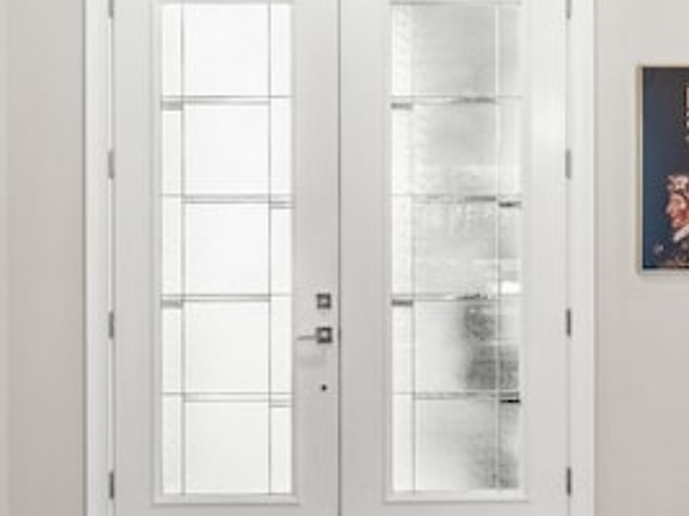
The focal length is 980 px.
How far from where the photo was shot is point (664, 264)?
3.75 metres

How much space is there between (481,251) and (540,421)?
0.69m

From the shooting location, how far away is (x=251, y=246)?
3.72 m

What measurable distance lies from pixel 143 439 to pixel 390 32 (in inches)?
71.6

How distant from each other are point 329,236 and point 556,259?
2.89ft

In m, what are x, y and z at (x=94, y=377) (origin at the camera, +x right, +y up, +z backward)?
(-0.95, -0.45, -3.72)

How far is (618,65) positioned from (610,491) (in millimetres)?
1643

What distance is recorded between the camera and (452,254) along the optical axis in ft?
12.3

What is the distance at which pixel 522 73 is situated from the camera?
3722 mm

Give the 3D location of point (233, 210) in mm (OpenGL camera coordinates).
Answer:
(-423, 184, -3718)

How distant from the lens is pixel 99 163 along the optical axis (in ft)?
12.1

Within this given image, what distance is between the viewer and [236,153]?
12.1 feet

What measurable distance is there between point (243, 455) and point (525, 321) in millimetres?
1193

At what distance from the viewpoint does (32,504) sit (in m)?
3.76

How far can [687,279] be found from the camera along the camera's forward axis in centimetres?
377

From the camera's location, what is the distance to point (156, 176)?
3.70m

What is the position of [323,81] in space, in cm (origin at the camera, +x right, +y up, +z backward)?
(-8, 67, -368)

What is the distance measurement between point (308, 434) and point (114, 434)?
736mm
